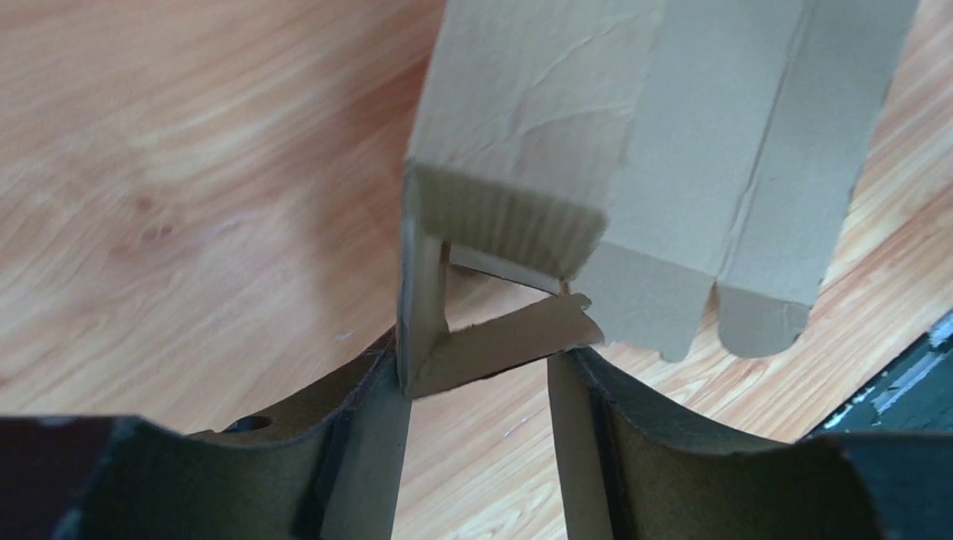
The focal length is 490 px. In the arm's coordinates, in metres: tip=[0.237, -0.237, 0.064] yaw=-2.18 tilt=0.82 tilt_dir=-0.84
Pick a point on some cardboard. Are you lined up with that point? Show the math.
Cardboard: at (736, 173)
Going straight down, the gripper lands at: (480, 331)
Offset right in the image ≈ 0.143 m
Offset up in the image ≈ 0.059 m
Image right, in the arm's axes = (cos(yaw), sin(yaw)) = (cos(-2.18), sin(-2.18)) = (-0.572, -0.820)
Image up, in the arm's axes = (-sin(yaw), cos(yaw)) = (0.820, -0.572)
Move = offset right × image right + offset up × image up = 0.143 × (-0.572, -0.820) + 0.059 × (0.820, -0.572) = (-0.033, -0.151) m
Target = tip + move = (0.237, -0.237) + (-0.033, -0.151) = (0.204, -0.388) m
Distance to move = √((-0.033)² + (-0.151)²) = 0.155 m
Lined up (within 0.02 m)? 0.155 ≥ 0.02, so no
